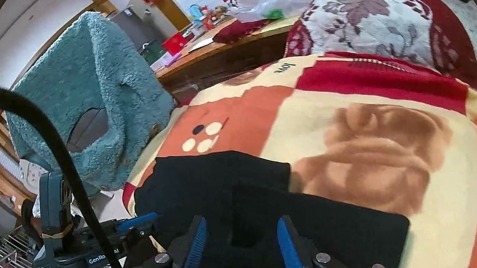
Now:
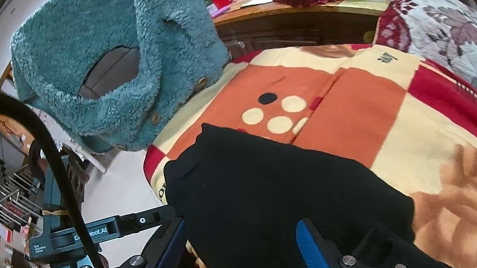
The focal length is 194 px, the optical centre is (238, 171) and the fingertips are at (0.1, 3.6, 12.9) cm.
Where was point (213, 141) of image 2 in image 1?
[163, 167]
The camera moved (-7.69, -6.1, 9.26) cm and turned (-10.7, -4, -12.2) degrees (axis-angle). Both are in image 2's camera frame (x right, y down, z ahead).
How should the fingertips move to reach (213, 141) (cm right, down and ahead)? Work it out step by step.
Match in image 1: (163, 167)
Lens distortion: too large to triangulate
Estimated depth ≈ 25.6 cm
Right of the camera ≈ -3.4 cm
Down from the camera ≈ -4.1 cm
From the fingertips = (right, down, depth) - fingertips = (-3.4, -4.1, 25.6) - (0.1, 3.6, 12.9) = (-3.5, -7.7, 12.7) cm
Would closing now pinch that exact spot? no
